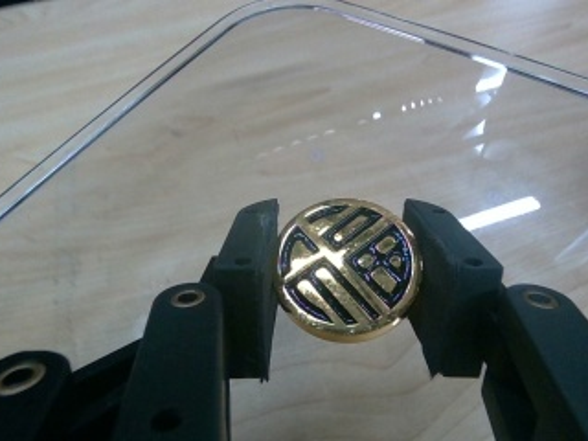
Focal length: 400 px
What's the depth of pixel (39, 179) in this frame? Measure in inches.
8.7
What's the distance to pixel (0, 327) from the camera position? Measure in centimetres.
17.2
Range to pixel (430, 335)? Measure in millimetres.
83
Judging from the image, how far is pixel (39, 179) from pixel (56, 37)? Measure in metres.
0.148
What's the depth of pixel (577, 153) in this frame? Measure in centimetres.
20.1
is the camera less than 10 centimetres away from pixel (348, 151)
no
